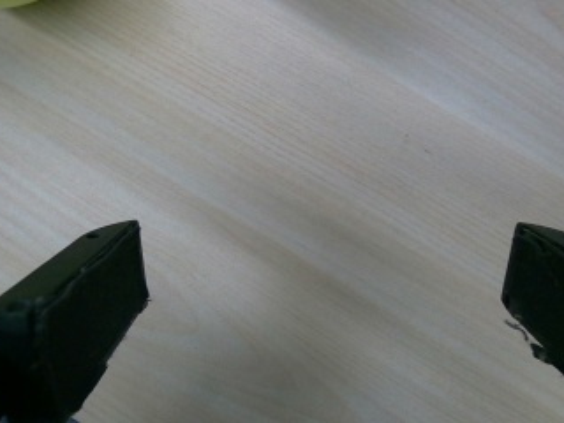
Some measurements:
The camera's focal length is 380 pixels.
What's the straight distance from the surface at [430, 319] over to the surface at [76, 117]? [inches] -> 6.7in.
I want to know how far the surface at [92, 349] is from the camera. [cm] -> 7.2cm.
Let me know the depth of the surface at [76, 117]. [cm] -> 16.1cm.
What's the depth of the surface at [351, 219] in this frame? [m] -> 0.156m.
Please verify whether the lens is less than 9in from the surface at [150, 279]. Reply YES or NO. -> YES.
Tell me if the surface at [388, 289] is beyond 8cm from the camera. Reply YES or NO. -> YES.
